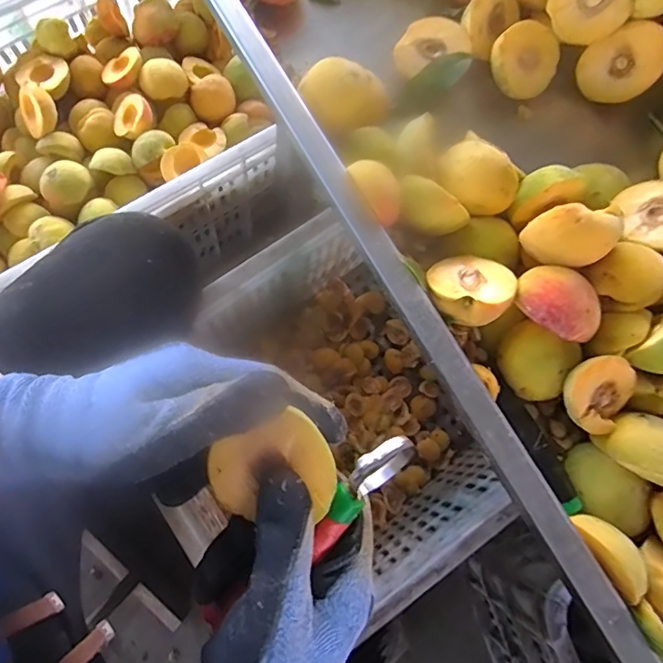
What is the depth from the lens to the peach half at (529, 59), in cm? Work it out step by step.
Opposite edges: (525, 19), (524, 100)
Physical span parallel to the image plane: about 7.2 cm
Span in pixels = sqrt((525 - 524)^2 + (100 - 19)^2) = 81 px
Focal length: about 500 px
Depth = focal length * physical span / span in pixels = 500 * 7.2 / 81 = 44.4 cm
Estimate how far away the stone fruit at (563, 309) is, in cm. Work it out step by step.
Opposite edges: (515, 303), (600, 303)
Physical span parallel to the image plane: about 5.8 cm
Span in pixels = 600 - 515 = 85 px
Depth = focal length * physical span / span in pixels = 500 * 5.8 / 85 = 34.1 cm
